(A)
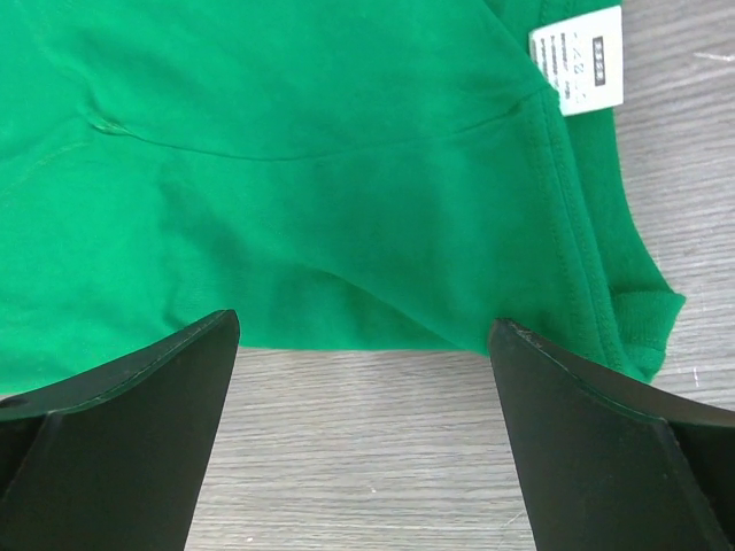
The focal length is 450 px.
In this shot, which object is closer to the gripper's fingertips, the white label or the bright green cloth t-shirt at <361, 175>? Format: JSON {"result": "bright green cloth t-shirt"}
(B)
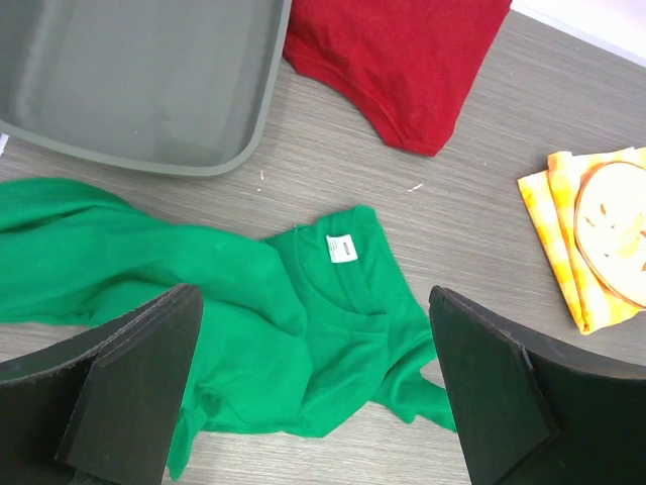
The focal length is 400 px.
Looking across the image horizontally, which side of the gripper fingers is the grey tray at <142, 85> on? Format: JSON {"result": "left"}
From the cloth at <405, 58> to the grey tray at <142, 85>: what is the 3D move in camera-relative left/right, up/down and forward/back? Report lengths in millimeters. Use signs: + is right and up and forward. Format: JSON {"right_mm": -286, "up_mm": -42, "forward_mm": -29}
